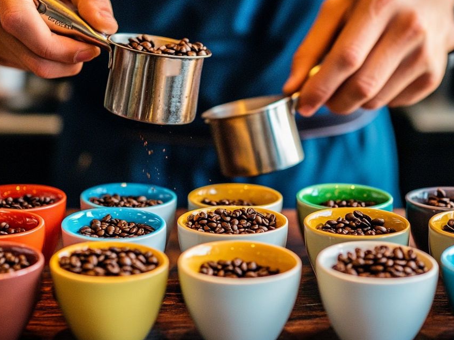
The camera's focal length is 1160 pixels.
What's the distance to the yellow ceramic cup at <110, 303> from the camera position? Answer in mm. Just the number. 755
